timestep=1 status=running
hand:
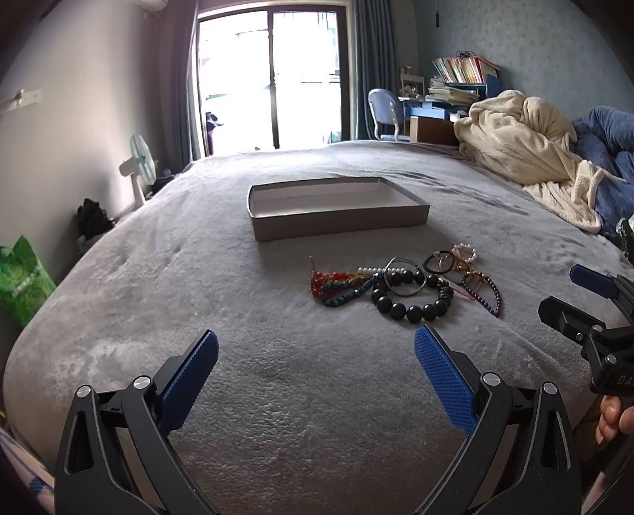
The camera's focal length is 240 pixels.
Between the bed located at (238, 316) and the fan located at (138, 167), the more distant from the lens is the fan.
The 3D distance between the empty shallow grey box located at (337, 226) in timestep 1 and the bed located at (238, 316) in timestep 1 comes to 20.6cm.
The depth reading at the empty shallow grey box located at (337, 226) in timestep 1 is 35.6cm.
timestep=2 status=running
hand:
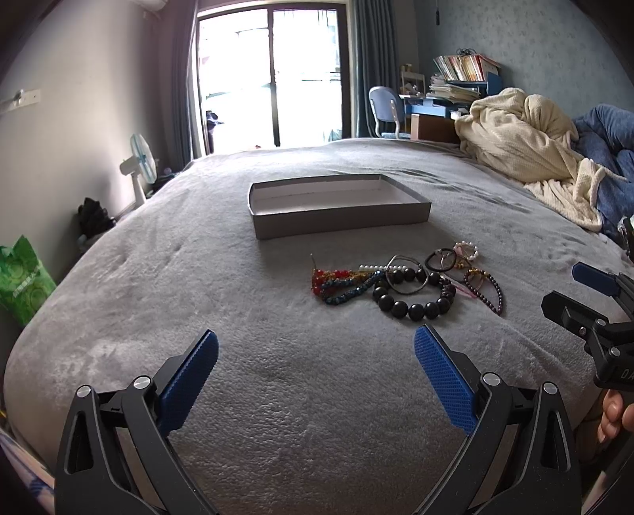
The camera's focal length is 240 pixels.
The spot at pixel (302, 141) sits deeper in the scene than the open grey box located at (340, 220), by 229.2cm.
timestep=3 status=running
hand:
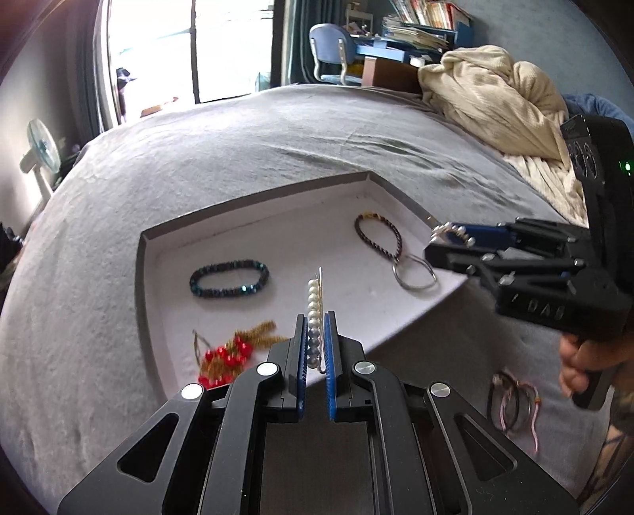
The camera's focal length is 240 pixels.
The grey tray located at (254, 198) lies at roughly 25.1cm from the camera.
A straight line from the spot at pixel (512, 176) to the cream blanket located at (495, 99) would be 32.9cm long.
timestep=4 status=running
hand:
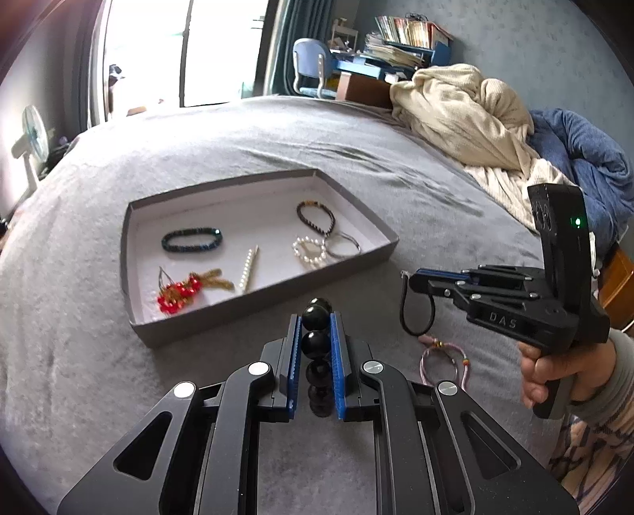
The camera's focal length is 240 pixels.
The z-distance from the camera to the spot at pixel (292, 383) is 7.3cm.
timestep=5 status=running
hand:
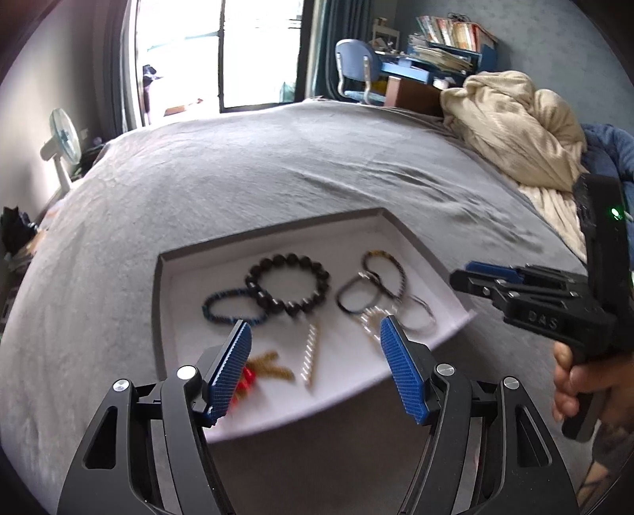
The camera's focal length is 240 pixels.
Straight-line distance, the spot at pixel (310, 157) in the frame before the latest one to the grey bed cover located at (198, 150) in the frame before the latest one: 24.5cm.
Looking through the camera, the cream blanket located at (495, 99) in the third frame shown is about 57.1cm away.
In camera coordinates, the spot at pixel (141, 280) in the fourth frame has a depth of 20.3cm.
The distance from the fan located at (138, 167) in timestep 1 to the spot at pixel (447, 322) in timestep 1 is 195.2cm.
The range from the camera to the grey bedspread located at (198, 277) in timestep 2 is 26.1cm.
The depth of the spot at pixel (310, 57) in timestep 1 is 205.4cm.
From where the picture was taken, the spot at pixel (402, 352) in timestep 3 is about 18.1cm away.
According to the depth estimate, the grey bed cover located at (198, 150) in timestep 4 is 44.3cm from the camera.
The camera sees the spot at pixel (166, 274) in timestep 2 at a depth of 27.0cm.
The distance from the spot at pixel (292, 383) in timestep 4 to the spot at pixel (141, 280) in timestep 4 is 21.7cm.
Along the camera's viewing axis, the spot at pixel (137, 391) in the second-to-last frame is 13.2cm out.
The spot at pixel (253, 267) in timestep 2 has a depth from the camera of 27.9cm.
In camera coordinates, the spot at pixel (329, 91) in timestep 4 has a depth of 119.2cm.
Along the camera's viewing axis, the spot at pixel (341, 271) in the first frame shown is 27.9cm out.
